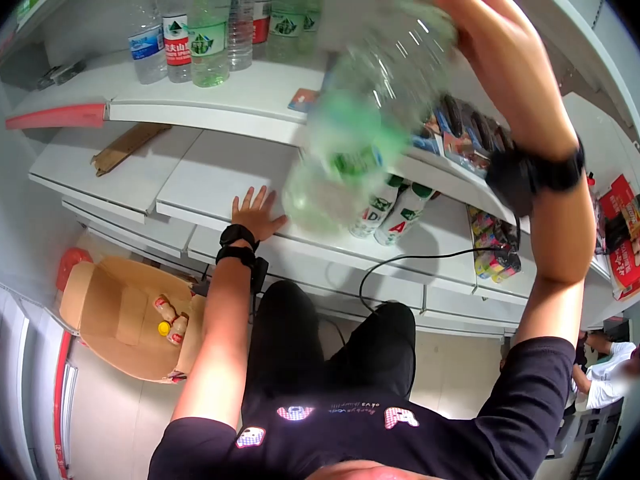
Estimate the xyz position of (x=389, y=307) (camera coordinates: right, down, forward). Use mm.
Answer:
(241, 236, 811)

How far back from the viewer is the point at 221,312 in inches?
12.38

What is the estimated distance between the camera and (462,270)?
58.5 cm

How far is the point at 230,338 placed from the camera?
11.71 inches

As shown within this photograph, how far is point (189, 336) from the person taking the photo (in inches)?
17.70

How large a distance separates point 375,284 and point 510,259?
1.502ft

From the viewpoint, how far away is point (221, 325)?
0.30 m

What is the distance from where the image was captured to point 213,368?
0.857 ft

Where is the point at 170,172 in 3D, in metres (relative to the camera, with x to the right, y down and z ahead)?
(-0.408, -0.183, 0.562)

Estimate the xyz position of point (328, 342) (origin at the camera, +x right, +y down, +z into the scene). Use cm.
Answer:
(7.0, 76.6, 172.0)

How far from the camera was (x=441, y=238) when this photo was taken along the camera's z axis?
61.8cm

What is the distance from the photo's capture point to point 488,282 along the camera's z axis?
595mm

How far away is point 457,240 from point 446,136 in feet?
1.29

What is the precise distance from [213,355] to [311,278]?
0.56 meters

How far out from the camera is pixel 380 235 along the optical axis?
563mm
